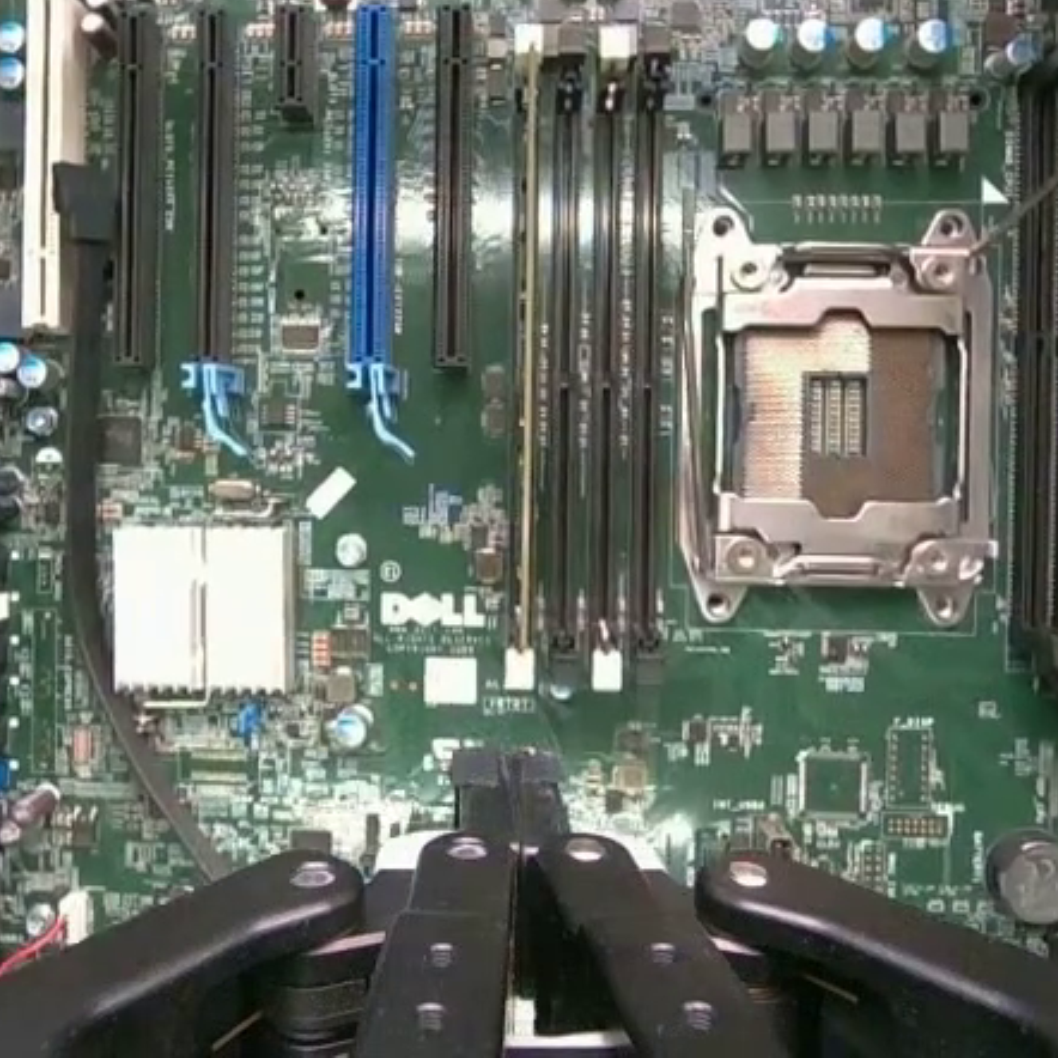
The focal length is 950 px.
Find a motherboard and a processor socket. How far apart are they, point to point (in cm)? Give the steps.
Motherboard: at (575, 405), depth ≈ 23.6 cm
Processor socket: at (836, 362), depth ≈ 23.2 cm
Difference in the image plane ≈ 6.5 cm
Depth difference = 23.6 − 23.2 = 0.4 cm
Straight-line distance = √(difference in the image plane² + depth difference²) = √(6.5² + 0.4²) = 6.5 cm
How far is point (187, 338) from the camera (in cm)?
24.5
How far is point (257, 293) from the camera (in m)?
0.244
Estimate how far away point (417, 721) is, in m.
0.242
